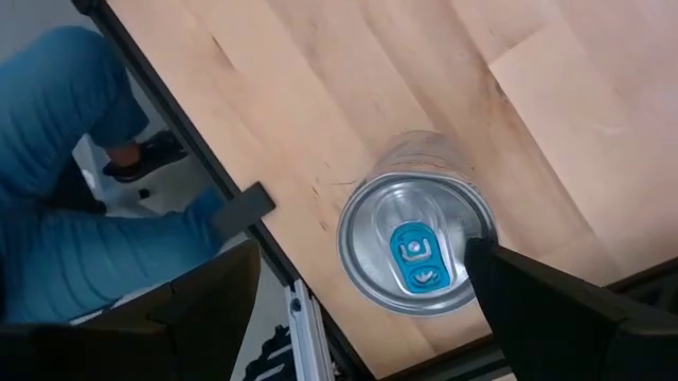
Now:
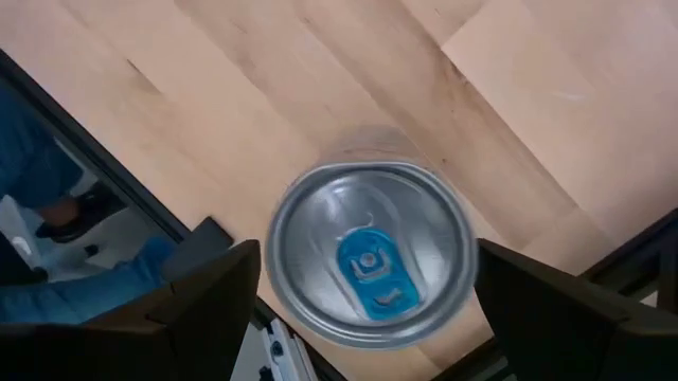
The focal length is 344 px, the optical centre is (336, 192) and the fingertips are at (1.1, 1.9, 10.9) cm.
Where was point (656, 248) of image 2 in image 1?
[659, 283]
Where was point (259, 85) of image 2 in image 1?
[320, 76]
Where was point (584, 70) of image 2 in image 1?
[624, 107]
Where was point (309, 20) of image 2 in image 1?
[373, 24]
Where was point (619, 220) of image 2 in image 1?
[629, 253]
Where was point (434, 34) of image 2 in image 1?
[484, 52]
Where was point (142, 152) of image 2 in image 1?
[213, 118]
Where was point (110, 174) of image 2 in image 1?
[184, 132]
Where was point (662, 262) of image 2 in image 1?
[661, 297]
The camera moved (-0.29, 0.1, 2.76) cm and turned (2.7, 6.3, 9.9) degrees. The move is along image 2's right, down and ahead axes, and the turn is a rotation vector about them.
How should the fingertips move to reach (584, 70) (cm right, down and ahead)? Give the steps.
In image 1: (624, 107)
Lens distortion: small
Corrected for the turn = (624, 107) rotated by (-2.7, -6.3, -9.9) degrees = (547, 89)
Parallax in x = 547 - 584 = -37 px
Pixels from centre = 547 - 336 = 211 px
Depth = (focal length * move right - pixels from centre * move ahead) / parallax = (344 * (-0.29) - 211 * 2.76) / (-37) = (-99.76 - 582.36) / (-37) = -682.12 / (-37) = 18.4 cm
Right of the camera ≈ 13.5 cm
Down from the camera ≈ -6.6 cm
From the fingertips = (right, down, depth) - fingertips = (13.5, -6.6, 18.4) - (1.1, 1.9, 10.9) = (12.4, -8.5, 7.5) cm
Would closing now pinch that exact spot? no
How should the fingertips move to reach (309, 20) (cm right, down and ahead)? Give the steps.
In image 1: (373, 24)
Lens distortion: small
Corrected for the turn = (373, 24) rotated by (-2.7, -6.3, -9.9) degrees = (307, 43)
Parallax in y = 43 - 20 = 23 px
Pixels from centre = 43 - 192 = -149 px
Depth = (focal length * move down - pixels from centre * move ahead) / parallax = (344 * 0.1 - (-149) * 2.76) / 23 = (34.4 - (-411.24)) / 23 = 445.64 / 23 = 19.4 cm
Right of the camera = (x - centre x) * depth / focal length = (309 - 336) * 19.4 / 344 = -1.5 cm
Down from the camera = (y - centre y) * depth / focal length = (20 - 192) * 19.4 / 344 = -9.7 cm
From the fingertips = (right, down, depth) - fingertips = (-1.5, -9.7, 19.4) - (1.1, 1.9, 10.9) = (-2.6, -11.6, 8.5) cm
Would closing now pinch that exact spot? no
